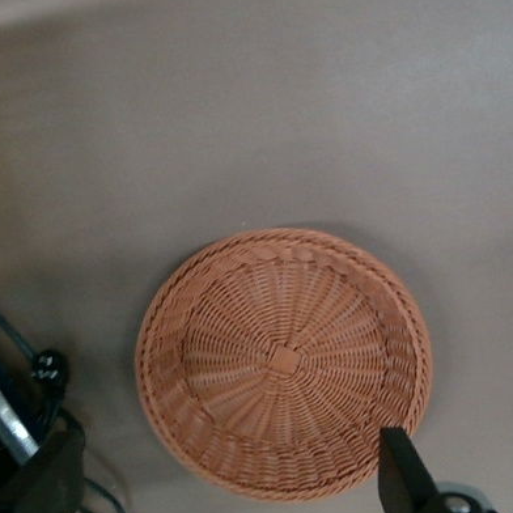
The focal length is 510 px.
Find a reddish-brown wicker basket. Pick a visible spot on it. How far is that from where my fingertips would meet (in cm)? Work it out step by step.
Where the fingertips would meet: at (259, 427), depth: about 16.3 cm
Reddish-brown wicker basket: at (283, 348), depth: about 53.7 cm
Ahead = object depth - fingertip depth = 53.7 - 16.3 = 37.4 cm
Right of the fingertips: about -0.2 cm
Down from the fingertips: about 3.7 cm
Distance = sqrt(ahead^2 + right^2 + down^2) = sqrt(37.4^2 + (-0.2)^2 + 3.7^2) = 37.6 cm
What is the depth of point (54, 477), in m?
0.13
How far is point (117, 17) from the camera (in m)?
0.48
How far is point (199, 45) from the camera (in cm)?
48.5
